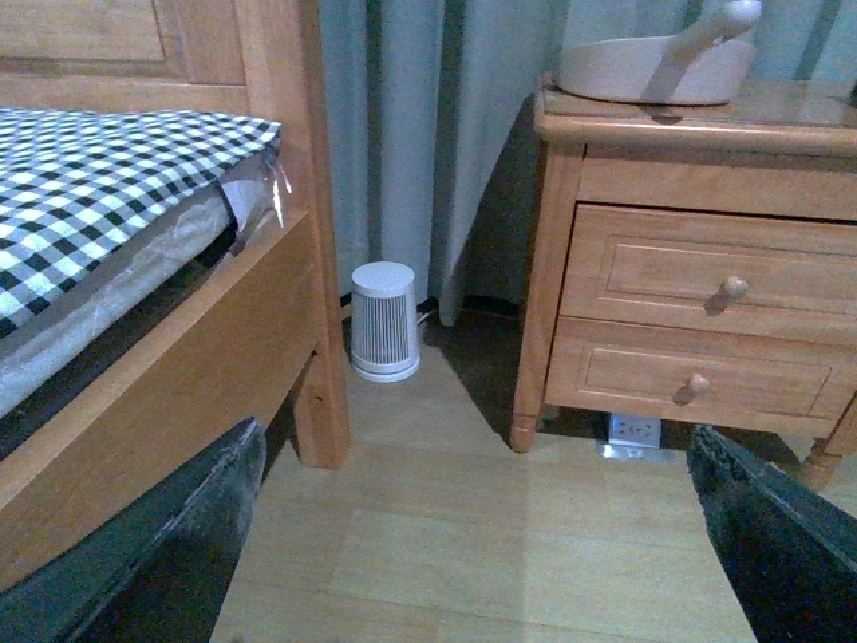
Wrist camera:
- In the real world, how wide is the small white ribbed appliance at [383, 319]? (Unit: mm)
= 121
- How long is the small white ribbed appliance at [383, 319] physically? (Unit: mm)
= 222
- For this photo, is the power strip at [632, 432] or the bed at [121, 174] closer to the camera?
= bed
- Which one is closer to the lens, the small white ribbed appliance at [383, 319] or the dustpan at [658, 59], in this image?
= dustpan
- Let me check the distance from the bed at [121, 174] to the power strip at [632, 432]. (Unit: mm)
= 726
